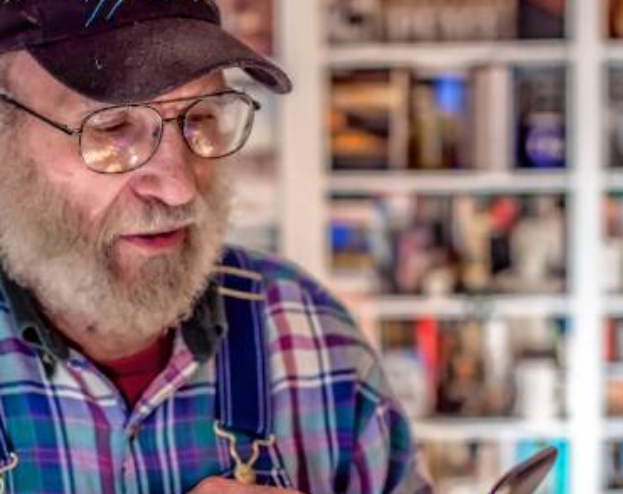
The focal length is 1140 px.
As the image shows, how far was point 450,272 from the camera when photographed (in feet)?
10.2

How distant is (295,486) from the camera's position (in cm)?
116

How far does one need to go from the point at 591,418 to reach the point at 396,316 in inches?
23.0

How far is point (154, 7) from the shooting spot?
1089mm

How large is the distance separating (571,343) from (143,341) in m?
2.04

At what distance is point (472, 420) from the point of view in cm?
305

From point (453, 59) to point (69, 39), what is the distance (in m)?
2.06

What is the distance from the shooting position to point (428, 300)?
10.0 ft

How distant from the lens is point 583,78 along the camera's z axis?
2980 mm

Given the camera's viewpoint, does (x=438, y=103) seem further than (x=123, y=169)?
Yes

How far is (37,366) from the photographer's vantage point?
1.12 metres

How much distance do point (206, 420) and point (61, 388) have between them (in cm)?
15

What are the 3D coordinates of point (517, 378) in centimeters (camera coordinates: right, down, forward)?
(56, 36, 308)

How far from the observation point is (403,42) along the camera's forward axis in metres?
3.09

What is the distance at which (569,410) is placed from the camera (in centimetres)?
302

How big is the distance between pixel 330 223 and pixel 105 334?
1969 mm

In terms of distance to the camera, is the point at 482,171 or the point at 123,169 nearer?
the point at 123,169

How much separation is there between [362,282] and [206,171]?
1933 mm

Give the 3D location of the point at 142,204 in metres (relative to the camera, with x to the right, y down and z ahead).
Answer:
(-0.16, -0.04, 1.11)

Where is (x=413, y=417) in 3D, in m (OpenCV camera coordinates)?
(0.28, 0.46, 3.07)

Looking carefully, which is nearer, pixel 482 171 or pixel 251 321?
pixel 251 321
